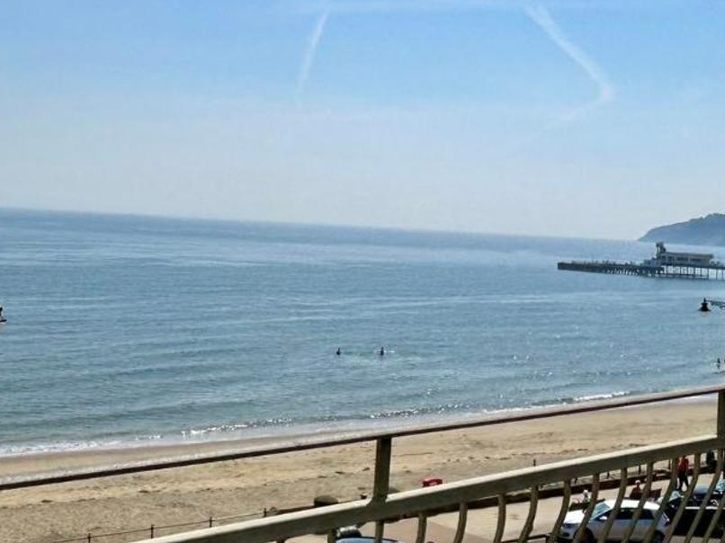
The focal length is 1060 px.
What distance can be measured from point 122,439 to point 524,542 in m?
36.5

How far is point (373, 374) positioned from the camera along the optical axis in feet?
178

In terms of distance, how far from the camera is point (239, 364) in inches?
2122

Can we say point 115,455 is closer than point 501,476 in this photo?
No

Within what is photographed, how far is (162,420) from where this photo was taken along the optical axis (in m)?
41.0

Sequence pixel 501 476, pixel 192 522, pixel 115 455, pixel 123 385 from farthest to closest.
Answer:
pixel 123 385 > pixel 115 455 > pixel 192 522 > pixel 501 476

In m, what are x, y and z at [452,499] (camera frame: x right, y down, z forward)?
(0.18, 0.46, 2.24)

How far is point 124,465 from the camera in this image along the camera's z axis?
221cm

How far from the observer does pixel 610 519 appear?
2613 millimetres

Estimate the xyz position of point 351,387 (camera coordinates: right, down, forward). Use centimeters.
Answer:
(-58, 528, 5029)

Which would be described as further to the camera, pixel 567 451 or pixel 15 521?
pixel 567 451

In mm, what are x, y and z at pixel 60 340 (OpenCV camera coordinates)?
(-16694, 3731, 58737)

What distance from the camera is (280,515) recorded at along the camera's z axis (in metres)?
2.24

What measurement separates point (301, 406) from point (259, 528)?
141 feet

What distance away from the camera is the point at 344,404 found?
46.3m

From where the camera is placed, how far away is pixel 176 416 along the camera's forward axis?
1641 inches

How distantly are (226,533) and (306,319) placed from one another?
73.5 metres

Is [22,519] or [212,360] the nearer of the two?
[22,519]

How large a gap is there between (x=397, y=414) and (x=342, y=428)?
15.4ft

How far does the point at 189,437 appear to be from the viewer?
3888 cm

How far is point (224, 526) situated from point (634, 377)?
192 feet

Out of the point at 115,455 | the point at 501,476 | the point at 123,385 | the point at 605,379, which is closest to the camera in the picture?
the point at 501,476

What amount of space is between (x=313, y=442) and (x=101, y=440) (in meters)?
36.5
